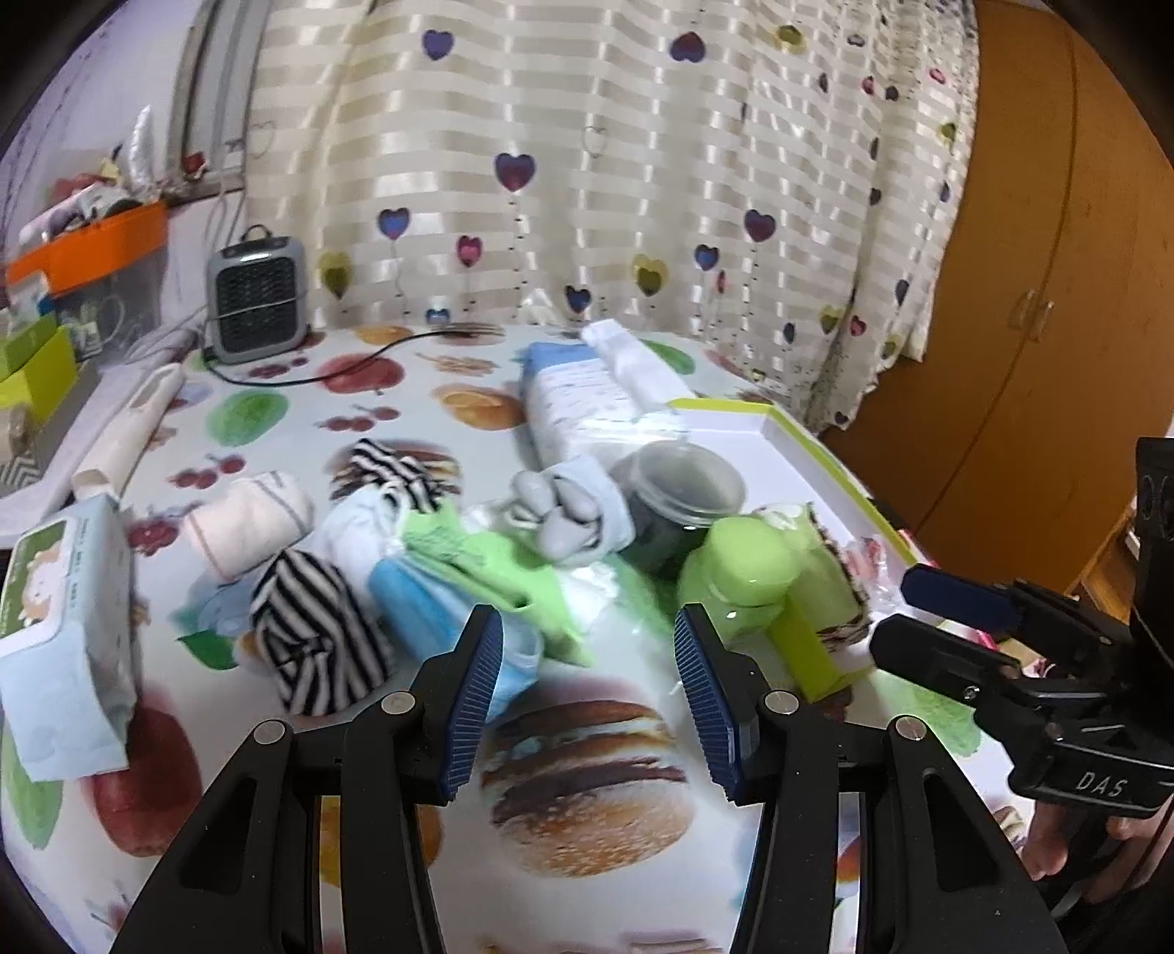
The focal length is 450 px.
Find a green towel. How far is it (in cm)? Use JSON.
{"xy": [462, 564], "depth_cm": 18.1}
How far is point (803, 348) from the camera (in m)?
0.899
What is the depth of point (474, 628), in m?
0.106
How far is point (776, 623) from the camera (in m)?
0.241
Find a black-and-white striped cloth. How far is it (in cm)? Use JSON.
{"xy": [315, 637], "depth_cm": 15.6}
